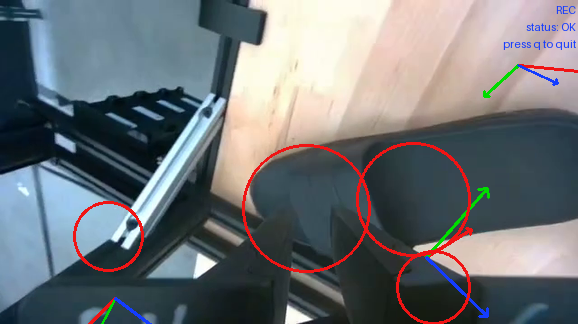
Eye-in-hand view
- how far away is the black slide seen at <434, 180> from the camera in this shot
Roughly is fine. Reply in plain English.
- The black slide seen at <434, 180> sits about 201 mm away.
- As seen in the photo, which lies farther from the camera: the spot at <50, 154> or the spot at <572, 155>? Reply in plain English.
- The spot at <50, 154> is the farther one.
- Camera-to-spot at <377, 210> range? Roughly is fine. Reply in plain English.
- The depth is 193 mm.
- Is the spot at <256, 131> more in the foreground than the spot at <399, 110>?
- No
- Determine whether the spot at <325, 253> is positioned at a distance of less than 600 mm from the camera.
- Yes
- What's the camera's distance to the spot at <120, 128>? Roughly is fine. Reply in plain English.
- I'd say 359 mm.
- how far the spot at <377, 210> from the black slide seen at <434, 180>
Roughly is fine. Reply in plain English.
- Just about 47 mm.
